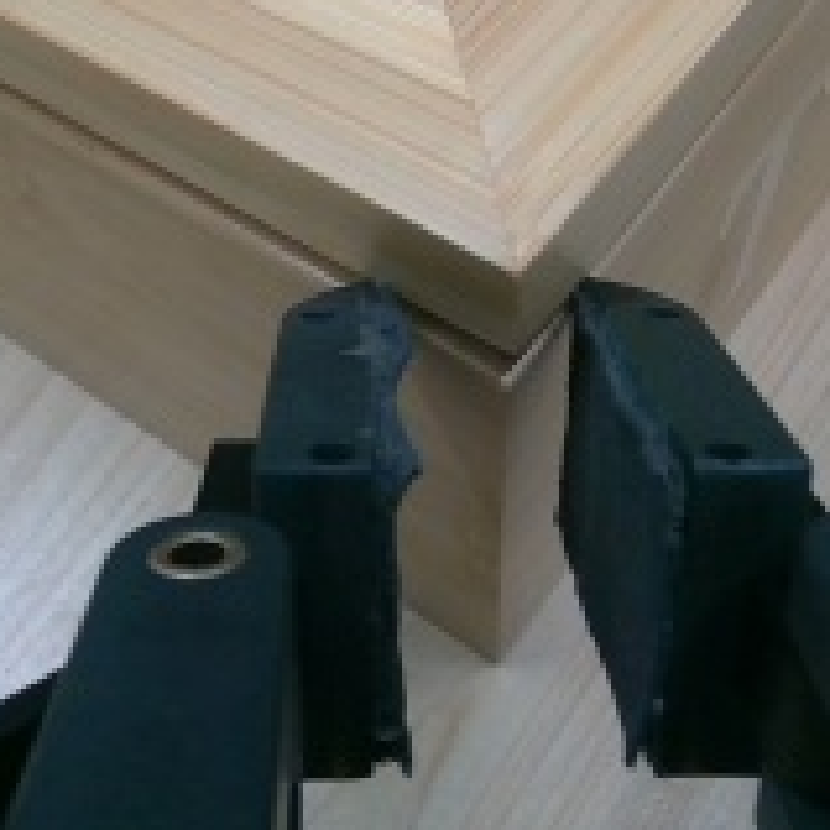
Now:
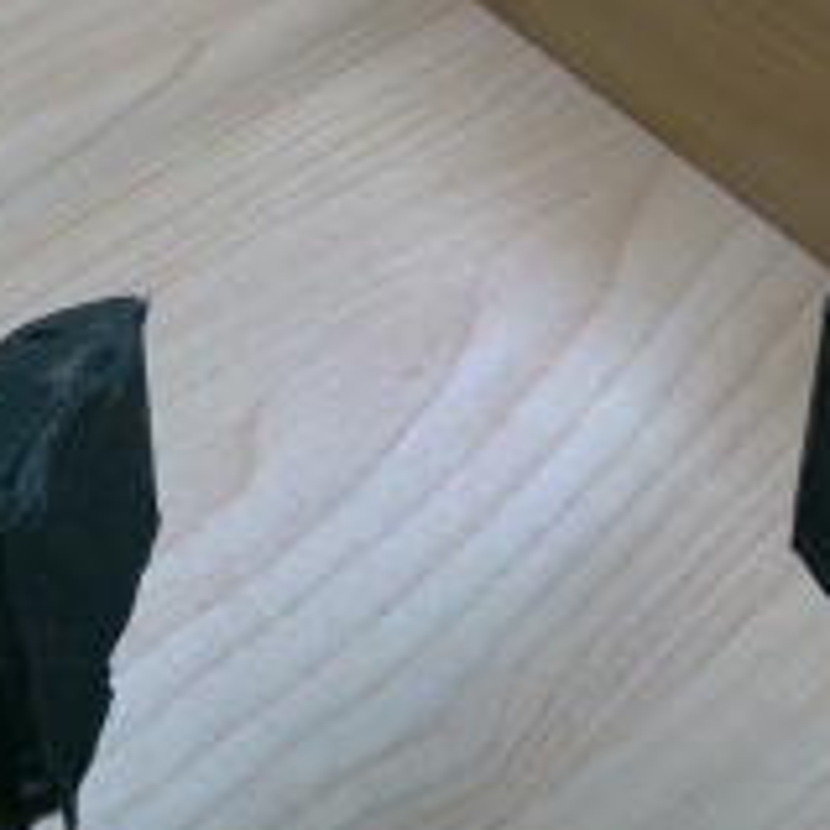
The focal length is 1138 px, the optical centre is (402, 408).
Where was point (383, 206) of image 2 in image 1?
out of view
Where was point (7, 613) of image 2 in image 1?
on the gripper
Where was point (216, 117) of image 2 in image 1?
out of view
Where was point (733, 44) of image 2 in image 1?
out of view
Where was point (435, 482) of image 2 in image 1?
out of view
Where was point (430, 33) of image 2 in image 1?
out of view
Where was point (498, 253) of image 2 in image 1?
out of view
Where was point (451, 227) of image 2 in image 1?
out of view
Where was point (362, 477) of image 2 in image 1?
out of view
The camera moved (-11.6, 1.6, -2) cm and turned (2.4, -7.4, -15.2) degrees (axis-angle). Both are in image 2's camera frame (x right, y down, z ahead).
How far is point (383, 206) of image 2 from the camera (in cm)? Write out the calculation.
Same point in image 1: out of view, so can't triangulate
Estimated depth ≈ 23.5 cm
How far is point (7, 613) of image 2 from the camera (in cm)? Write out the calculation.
Same point in image 1: it moves with the camera, so can't triangulate
Estimated depth ≈ 7.4 cm
